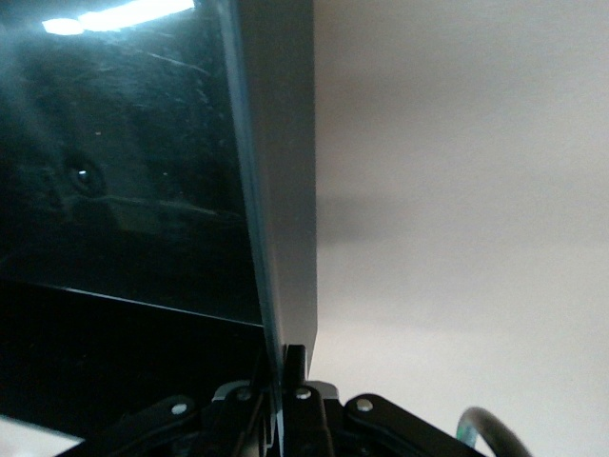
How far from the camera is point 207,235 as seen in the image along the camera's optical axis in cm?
24.7

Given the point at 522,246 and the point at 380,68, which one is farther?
the point at 522,246

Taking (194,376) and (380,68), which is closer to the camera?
(380,68)

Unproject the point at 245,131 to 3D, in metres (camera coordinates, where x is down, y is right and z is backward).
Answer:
(-0.024, -0.015, -0.092)

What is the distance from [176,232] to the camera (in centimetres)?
25.3

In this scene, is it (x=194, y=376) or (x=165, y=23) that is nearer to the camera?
(x=165, y=23)

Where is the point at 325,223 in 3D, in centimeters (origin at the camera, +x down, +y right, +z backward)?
(-0.5, 1.3, -25.2)

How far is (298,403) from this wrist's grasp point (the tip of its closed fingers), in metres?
0.053

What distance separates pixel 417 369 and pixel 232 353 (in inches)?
6.93

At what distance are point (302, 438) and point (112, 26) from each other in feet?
0.685

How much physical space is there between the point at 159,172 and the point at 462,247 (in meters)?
0.203

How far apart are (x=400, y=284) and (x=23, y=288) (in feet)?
0.996

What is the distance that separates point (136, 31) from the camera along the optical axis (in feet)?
0.611

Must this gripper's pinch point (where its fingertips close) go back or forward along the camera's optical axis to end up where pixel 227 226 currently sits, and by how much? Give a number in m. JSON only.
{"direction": "forward", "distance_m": 0.075}

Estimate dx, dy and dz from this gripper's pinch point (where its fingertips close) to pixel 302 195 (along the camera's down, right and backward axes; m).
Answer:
(-0.074, 0.009, 0.008)

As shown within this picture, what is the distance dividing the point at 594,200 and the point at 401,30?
5.82 inches

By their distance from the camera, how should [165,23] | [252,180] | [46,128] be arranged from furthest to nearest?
1. [46,128]
2. [165,23]
3. [252,180]

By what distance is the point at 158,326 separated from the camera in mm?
267

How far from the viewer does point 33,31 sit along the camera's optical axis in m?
0.199

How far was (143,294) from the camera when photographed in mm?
286

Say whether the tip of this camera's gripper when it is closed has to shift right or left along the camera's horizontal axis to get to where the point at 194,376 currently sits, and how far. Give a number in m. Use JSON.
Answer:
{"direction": "left", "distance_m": 0.059}

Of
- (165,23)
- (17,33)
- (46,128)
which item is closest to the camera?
(165,23)

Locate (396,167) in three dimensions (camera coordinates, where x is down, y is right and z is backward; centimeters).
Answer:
(-3.7, 5.3, -21.9)

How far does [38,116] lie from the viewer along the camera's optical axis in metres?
0.231

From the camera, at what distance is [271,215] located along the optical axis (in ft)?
0.369

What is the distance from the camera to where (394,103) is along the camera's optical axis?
0.198 meters

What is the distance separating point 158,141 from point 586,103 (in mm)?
232
